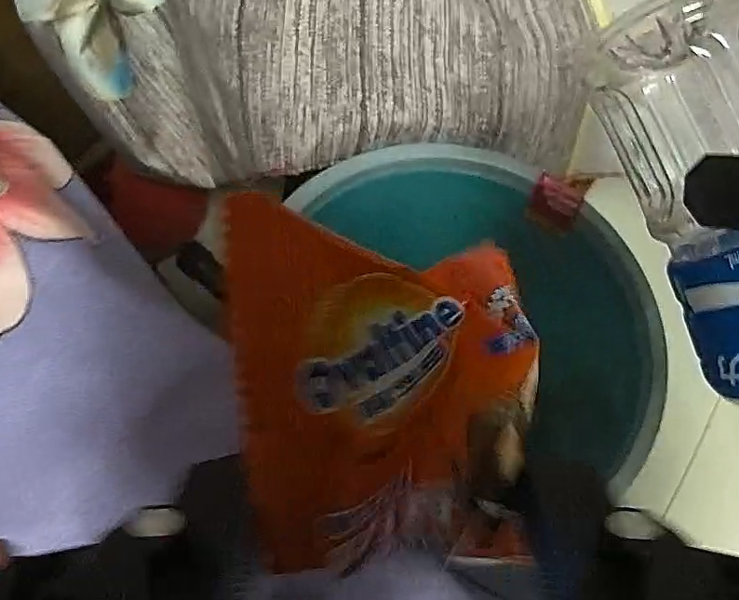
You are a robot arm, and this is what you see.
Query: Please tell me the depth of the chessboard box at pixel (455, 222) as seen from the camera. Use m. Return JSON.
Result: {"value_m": null}
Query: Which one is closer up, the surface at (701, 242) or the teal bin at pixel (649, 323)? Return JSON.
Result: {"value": "surface at (701, 242)"}
